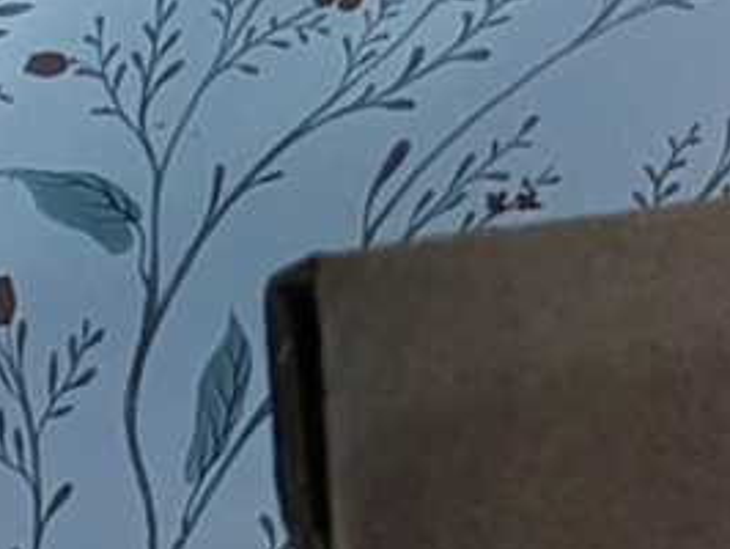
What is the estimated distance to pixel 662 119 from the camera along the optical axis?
165 millimetres

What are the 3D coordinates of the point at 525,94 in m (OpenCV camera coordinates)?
(0.030, -0.033, 0.168)

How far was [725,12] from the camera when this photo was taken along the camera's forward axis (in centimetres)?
17.1

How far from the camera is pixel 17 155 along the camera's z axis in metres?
0.171

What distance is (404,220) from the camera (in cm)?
16.2

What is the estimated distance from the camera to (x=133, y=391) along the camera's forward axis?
0.156 m

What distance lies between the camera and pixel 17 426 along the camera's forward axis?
6.08 inches

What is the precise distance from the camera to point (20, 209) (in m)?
0.167

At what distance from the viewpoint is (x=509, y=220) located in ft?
0.528

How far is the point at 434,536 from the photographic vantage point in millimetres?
57
